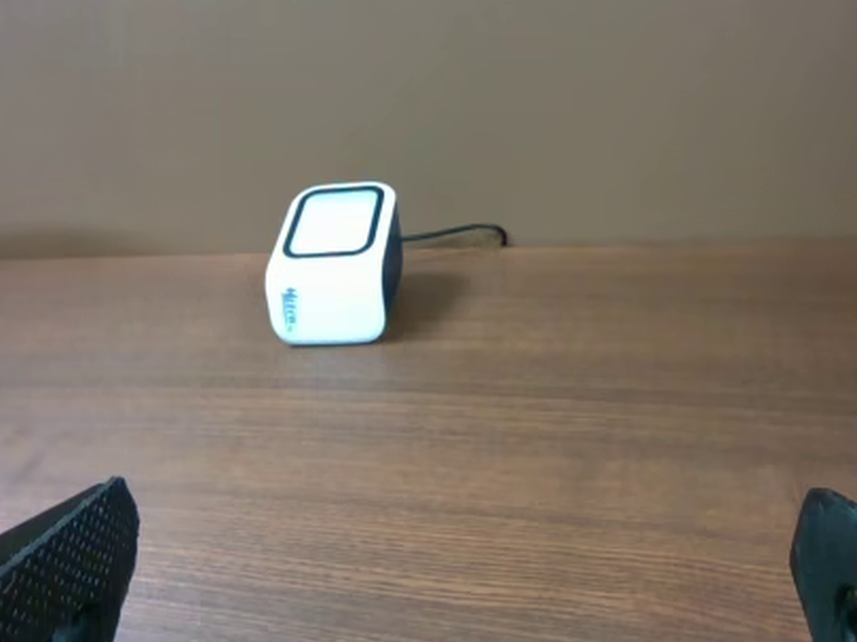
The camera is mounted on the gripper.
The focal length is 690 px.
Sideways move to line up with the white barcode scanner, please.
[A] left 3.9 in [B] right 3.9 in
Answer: A
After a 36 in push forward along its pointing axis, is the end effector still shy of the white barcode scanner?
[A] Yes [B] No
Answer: B
